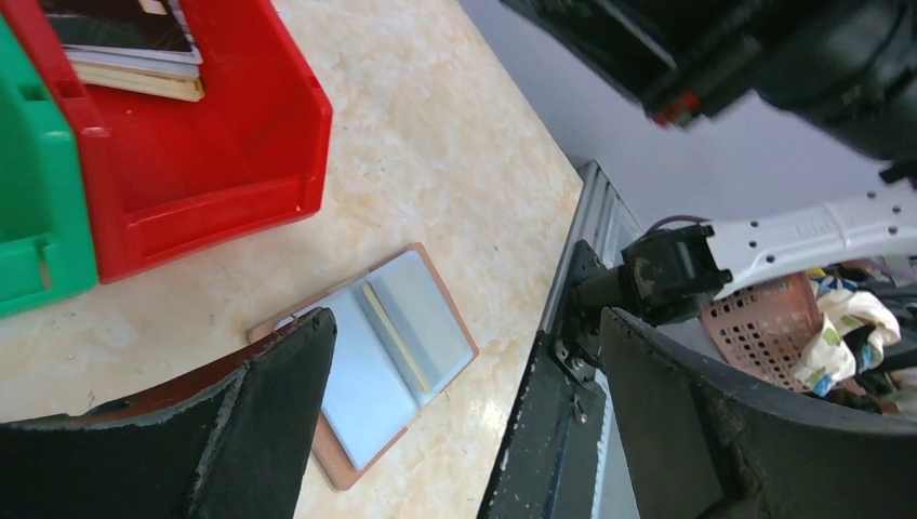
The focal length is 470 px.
quick check: the brown cover seen at x=342, y=473 left or right of the tool tip
Answer:
Left
